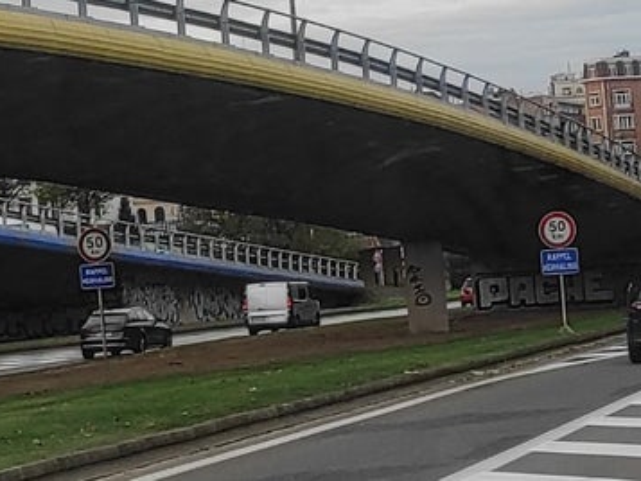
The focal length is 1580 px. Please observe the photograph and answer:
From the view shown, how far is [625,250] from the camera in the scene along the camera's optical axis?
5577cm

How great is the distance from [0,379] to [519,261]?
27.5m

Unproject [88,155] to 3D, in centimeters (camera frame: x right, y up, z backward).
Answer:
(-437, 162, -3035)

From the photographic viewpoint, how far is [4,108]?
2563 cm

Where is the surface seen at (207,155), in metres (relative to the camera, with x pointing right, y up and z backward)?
(-2.27, 1.72, -32.08)

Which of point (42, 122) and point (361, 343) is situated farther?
point (361, 343)

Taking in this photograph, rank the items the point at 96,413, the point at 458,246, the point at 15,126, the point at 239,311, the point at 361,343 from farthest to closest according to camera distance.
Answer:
the point at 239,311 > the point at 458,246 > the point at 361,343 > the point at 15,126 > the point at 96,413

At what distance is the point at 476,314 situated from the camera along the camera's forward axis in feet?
192

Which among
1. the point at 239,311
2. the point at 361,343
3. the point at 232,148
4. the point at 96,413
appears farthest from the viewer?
the point at 239,311

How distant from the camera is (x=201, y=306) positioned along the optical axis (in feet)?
230

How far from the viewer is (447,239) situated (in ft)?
156

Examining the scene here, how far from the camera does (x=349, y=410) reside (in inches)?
814

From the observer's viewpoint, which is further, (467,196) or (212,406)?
(467,196)

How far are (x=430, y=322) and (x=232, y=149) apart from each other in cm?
1380

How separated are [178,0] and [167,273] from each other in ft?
132

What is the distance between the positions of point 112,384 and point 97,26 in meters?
6.23

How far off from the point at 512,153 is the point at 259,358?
8350mm

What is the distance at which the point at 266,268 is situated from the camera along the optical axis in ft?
241

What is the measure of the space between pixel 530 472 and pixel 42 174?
20633 millimetres

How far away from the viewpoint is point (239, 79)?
27.0 metres

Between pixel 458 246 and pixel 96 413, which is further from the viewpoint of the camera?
pixel 458 246

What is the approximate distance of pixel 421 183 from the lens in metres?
38.5

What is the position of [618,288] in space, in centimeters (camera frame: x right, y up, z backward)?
(1080, -173, -5677)
